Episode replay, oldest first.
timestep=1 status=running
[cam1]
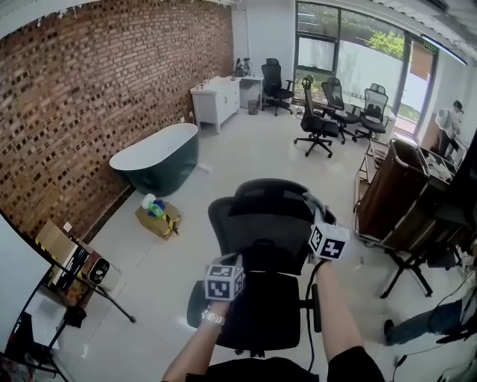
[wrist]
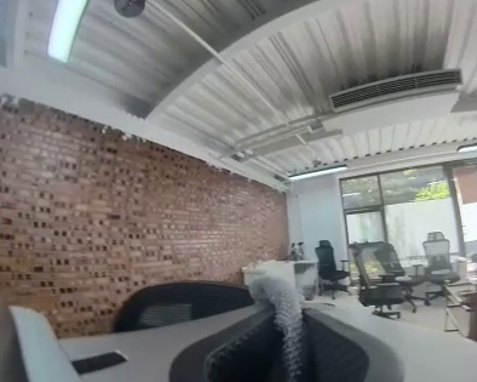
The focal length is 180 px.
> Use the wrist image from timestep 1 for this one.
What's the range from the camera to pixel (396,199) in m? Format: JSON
{"value_m": 2.94}
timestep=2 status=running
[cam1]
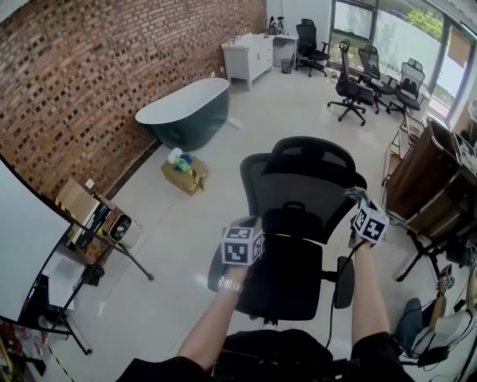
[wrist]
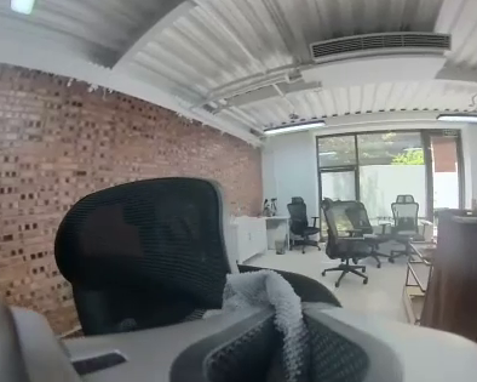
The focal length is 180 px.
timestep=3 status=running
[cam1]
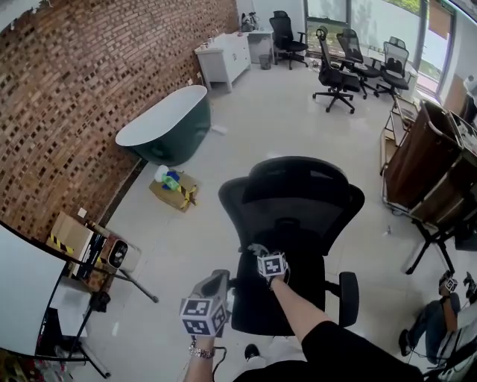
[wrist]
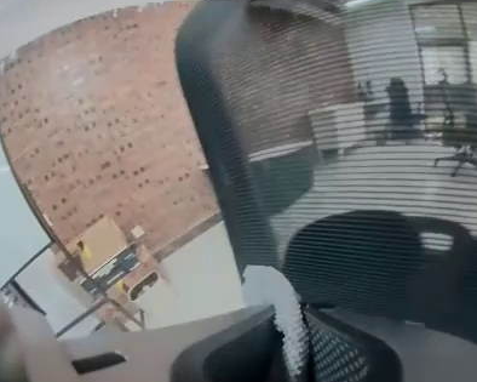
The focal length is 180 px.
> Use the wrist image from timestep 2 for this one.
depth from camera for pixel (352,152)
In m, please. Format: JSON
{"value_m": 3.55}
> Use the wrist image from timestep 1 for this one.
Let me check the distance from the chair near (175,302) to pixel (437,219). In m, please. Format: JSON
{"value_m": 4.44}
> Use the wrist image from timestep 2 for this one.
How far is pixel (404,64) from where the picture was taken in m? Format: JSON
{"value_m": 1.22}
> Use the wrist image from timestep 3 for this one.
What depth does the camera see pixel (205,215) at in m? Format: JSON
{"value_m": 2.04}
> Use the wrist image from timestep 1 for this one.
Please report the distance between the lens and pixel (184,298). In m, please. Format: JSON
{"value_m": 0.24}
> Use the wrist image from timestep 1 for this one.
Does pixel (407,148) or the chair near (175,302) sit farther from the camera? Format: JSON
{"value": "pixel (407,148)"}
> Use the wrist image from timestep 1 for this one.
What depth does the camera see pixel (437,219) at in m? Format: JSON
{"value_m": 2.24}
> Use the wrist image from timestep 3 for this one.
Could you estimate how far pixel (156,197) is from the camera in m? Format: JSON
{"value_m": 1.80}
